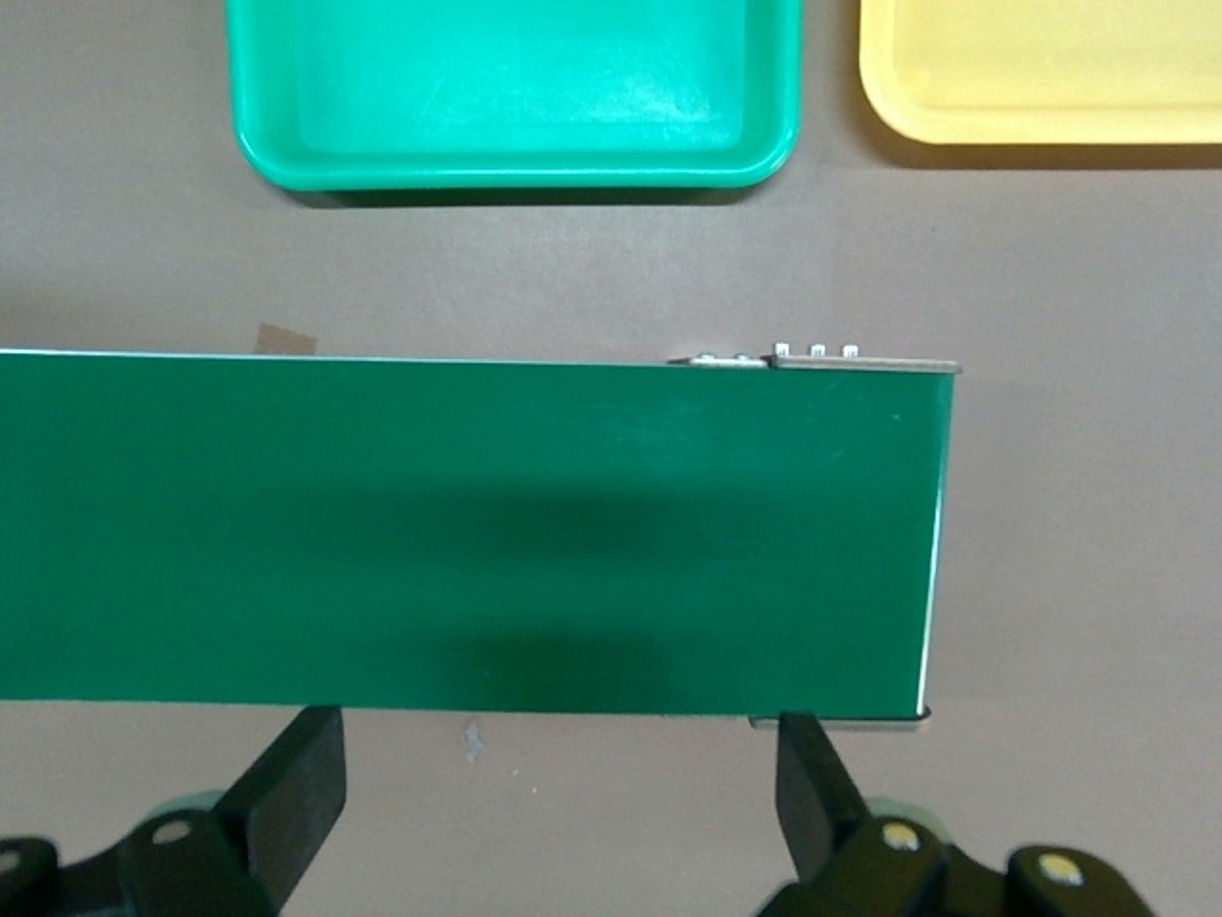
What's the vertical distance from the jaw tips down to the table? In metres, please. 0.215
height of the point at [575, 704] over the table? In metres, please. 0.072
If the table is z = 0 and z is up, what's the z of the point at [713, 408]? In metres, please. 0.070
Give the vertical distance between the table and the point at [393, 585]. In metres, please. 0.072
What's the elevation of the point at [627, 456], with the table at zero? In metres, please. 0.071
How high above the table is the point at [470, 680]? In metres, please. 0.073
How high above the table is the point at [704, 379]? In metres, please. 0.070
